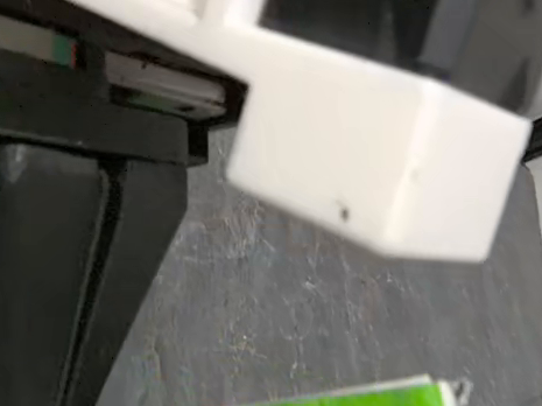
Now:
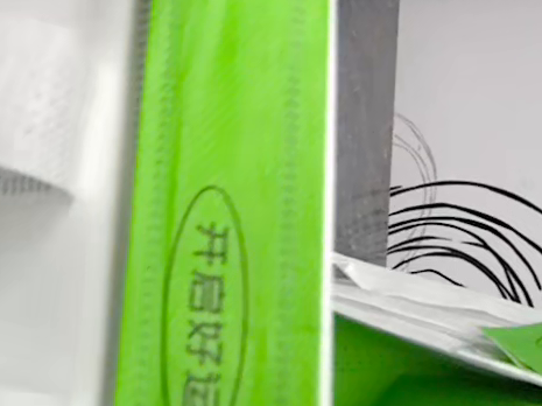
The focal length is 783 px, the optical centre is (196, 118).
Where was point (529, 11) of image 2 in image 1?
out of view
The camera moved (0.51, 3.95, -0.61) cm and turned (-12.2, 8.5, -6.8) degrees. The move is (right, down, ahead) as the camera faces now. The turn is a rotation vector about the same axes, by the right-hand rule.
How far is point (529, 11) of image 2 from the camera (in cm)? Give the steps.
In image 1: out of view, so can't triangulate
Depth: about 87.5 cm
